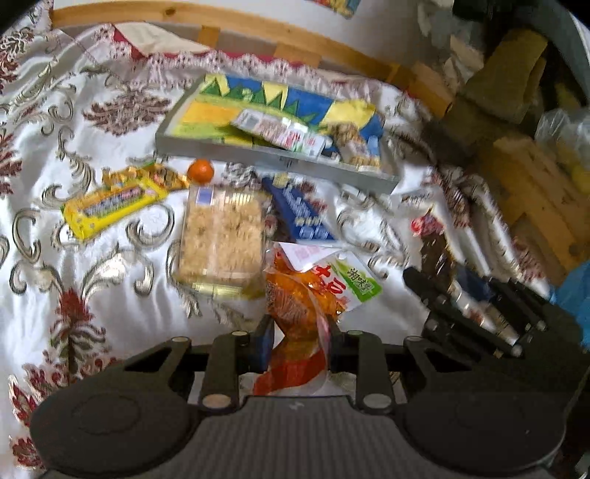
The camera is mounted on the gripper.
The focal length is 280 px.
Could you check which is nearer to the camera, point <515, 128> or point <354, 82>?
point <515, 128>
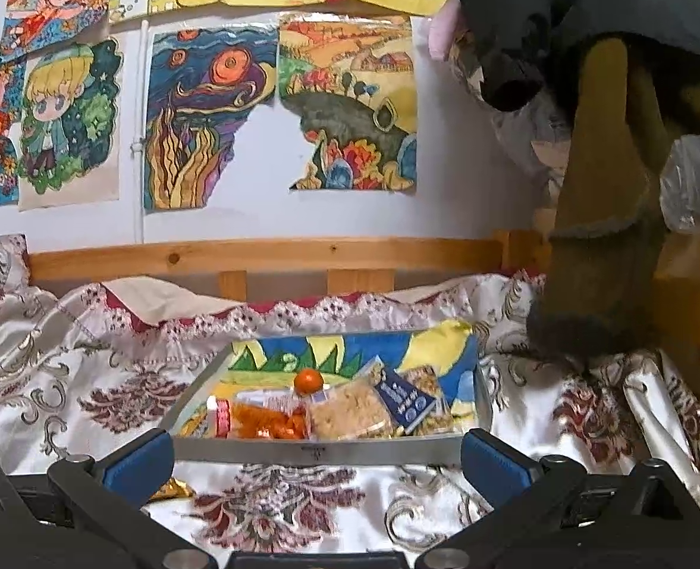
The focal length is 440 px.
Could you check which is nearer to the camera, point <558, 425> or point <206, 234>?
point <558, 425>
